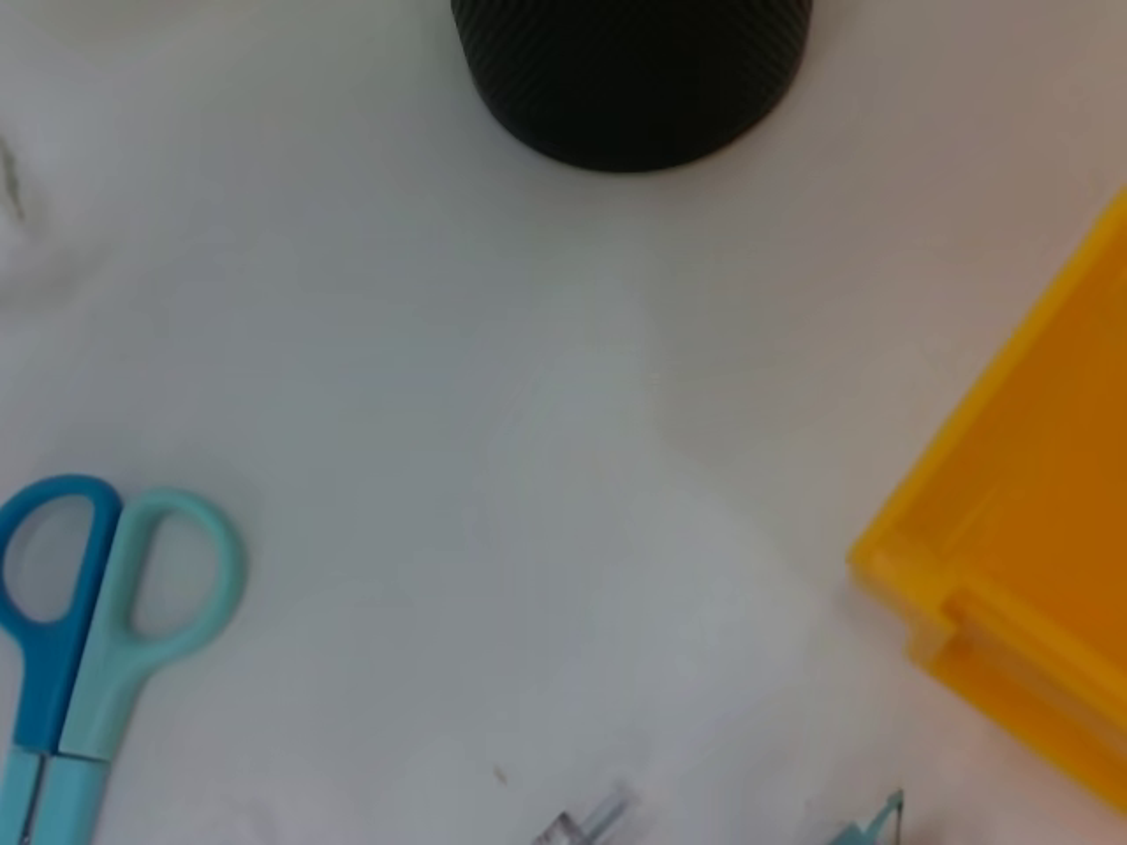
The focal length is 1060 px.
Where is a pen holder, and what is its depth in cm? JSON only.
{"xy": [634, 73], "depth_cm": 20.7}
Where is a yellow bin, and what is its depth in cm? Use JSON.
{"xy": [1039, 583], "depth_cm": 20.2}
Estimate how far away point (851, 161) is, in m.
0.235
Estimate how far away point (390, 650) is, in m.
0.210
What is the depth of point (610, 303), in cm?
22.9
